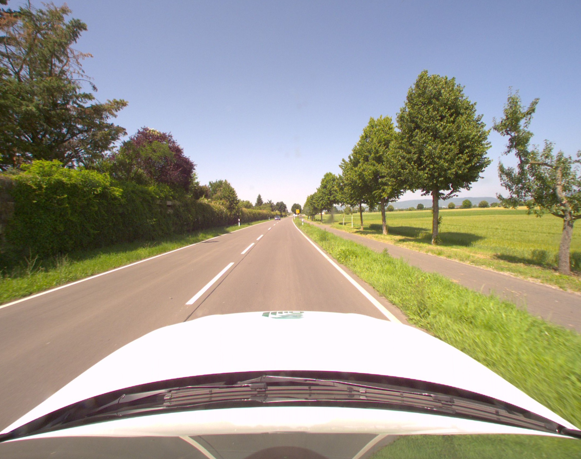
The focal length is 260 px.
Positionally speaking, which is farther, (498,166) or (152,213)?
(152,213)

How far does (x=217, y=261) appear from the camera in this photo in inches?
351

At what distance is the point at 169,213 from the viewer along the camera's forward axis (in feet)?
55.2

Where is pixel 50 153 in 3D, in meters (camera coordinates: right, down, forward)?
(-9.93, -3.11, 10.02)

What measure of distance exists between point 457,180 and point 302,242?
32.5 feet

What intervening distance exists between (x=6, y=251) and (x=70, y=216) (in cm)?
210

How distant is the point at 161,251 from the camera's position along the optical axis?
11.0m

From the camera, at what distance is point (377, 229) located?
1387 inches

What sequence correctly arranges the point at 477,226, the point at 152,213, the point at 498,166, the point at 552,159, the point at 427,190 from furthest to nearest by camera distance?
the point at 477,226, the point at 427,190, the point at 152,213, the point at 498,166, the point at 552,159

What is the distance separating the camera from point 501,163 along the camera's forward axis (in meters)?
11.6

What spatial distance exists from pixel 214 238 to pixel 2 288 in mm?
13126

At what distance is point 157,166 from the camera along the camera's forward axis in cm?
1890

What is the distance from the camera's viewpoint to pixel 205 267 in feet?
25.5

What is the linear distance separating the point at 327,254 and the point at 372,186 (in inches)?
623

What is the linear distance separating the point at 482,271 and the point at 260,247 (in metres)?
8.63

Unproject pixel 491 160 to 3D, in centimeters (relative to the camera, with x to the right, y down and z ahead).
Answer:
(1222, -418, 1611)

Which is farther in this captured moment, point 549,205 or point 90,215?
point 549,205

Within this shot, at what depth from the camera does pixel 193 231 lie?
856 inches

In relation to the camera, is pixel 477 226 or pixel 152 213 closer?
pixel 152 213

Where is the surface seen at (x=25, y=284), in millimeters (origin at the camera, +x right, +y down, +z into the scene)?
(-5861, 1197, 5514)

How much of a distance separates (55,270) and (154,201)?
8780mm

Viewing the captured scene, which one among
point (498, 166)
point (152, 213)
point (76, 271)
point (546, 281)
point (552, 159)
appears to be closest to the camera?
point (76, 271)

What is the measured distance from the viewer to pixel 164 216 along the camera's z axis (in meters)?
16.2
